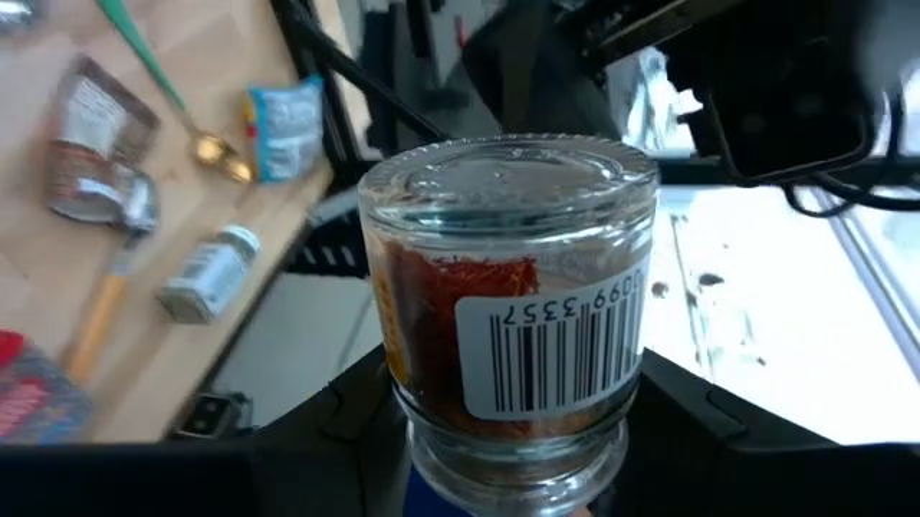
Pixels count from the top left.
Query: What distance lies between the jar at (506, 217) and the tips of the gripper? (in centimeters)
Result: 5.9 centimeters.
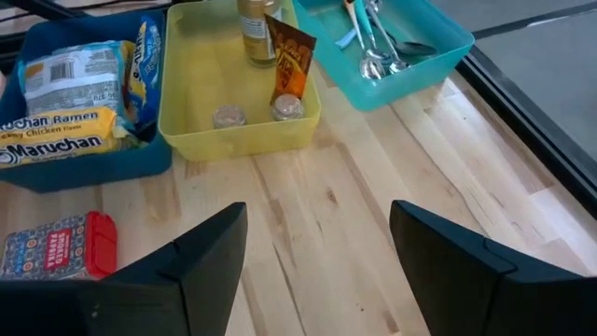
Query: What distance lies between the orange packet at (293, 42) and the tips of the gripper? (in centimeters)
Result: 28.6 centimeters.
